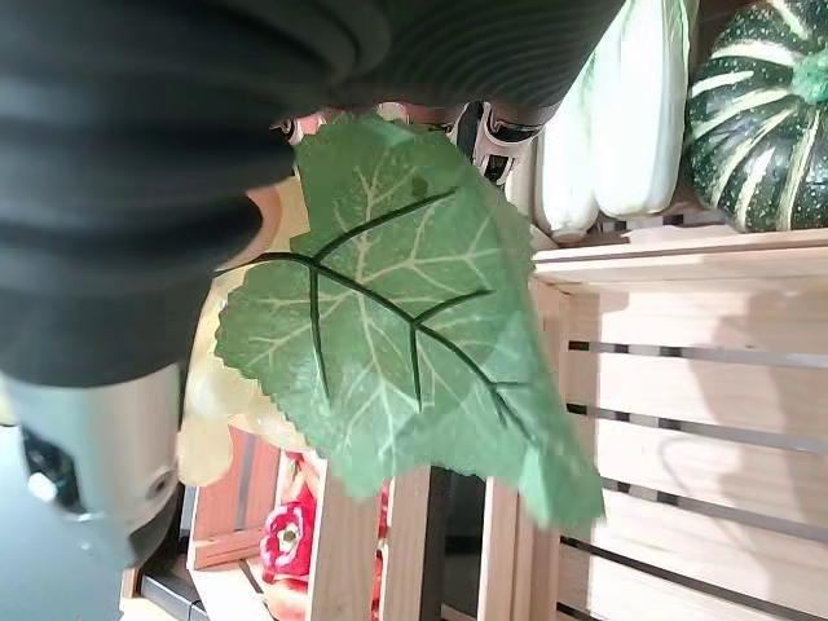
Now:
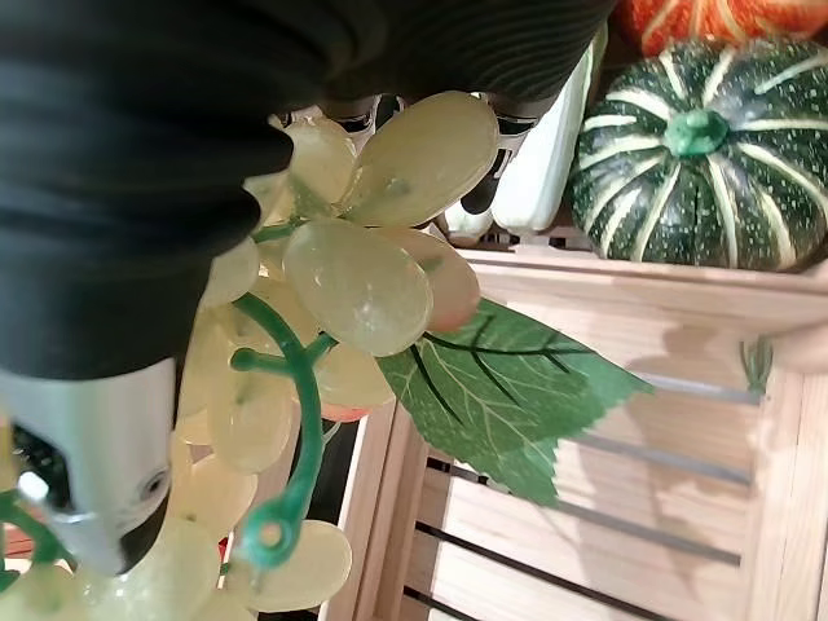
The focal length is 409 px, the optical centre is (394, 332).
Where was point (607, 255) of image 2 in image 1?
[746, 226]
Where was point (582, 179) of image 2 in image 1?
[700, 148]
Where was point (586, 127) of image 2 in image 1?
[694, 92]
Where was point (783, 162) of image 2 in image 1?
out of view
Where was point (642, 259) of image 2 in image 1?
[790, 225]
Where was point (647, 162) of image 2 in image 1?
[776, 116]
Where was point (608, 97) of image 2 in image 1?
[715, 56]
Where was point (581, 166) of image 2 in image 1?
[696, 135]
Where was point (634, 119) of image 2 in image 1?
[751, 73]
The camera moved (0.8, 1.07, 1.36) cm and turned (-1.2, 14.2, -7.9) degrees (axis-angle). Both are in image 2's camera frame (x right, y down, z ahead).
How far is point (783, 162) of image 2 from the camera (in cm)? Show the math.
In image 1: out of view, so can't triangulate
Estimated depth ≈ 29.3 cm
